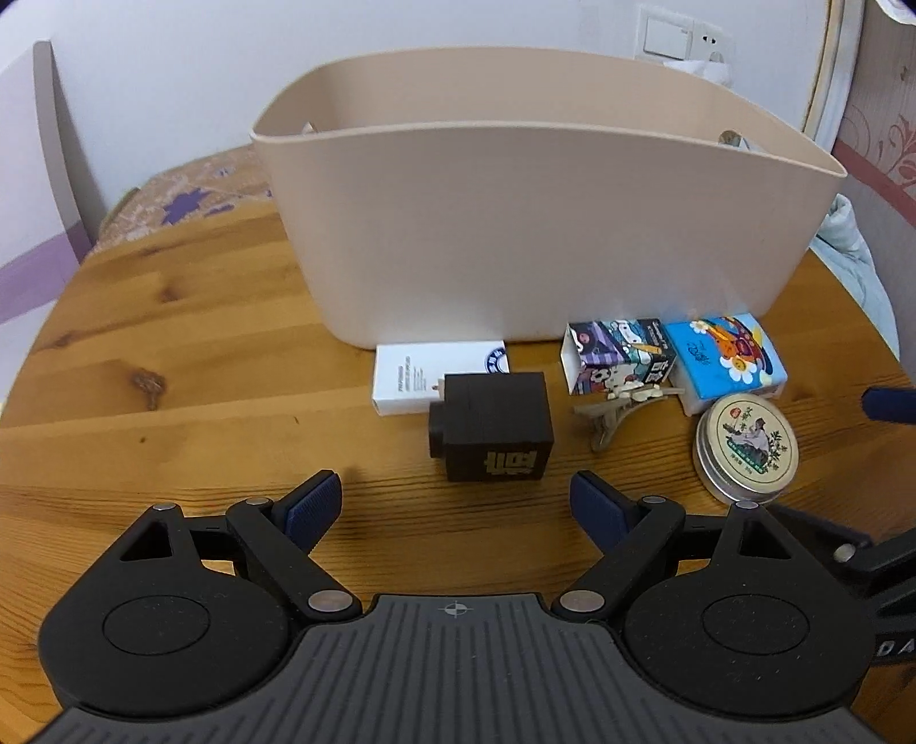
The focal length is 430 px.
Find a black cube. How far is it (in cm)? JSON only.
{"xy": [493, 432], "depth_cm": 14.9}
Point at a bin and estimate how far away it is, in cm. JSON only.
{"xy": [544, 229], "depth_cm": 14.6}
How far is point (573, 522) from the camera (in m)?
0.157
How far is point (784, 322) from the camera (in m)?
0.227
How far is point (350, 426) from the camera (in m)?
0.187
